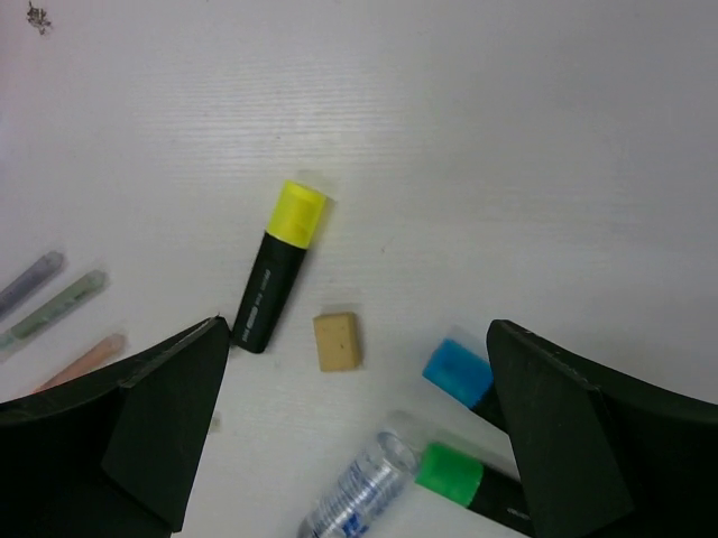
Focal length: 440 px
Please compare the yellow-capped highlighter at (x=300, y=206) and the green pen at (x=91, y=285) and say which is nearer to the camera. The yellow-capped highlighter
